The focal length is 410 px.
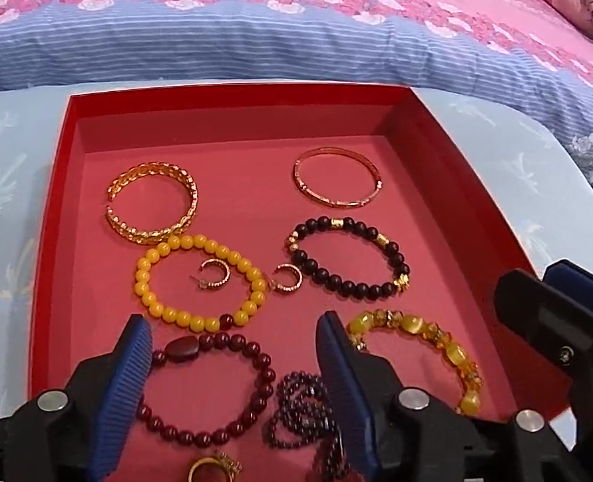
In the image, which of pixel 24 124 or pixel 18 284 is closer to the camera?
pixel 18 284

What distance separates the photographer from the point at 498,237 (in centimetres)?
22.0

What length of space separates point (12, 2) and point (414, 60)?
0.452 m

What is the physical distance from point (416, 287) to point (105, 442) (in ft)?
0.659

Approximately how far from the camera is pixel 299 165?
0.920 feet

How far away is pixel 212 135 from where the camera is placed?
272 millimetres

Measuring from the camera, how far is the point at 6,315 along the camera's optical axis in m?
0.176

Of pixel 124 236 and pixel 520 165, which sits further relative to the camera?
pixel 520 165

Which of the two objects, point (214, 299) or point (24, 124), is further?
point (24, 124)

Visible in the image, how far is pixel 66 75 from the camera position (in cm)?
32.9

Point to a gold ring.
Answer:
[211, 478]

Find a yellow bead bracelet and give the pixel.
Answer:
(158, 308)

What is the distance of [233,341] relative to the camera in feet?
0.630

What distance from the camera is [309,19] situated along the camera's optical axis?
0.365m

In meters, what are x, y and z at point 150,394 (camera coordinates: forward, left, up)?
(0.173, 0.065, -0.073)

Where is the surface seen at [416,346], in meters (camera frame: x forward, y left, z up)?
(0.214, -0.067, -0.058)

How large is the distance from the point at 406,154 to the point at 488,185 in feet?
0.260

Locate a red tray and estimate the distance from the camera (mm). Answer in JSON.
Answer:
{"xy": [451, 155], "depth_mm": 252}

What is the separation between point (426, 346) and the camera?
0.216 meters

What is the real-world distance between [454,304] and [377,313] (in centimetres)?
5.6
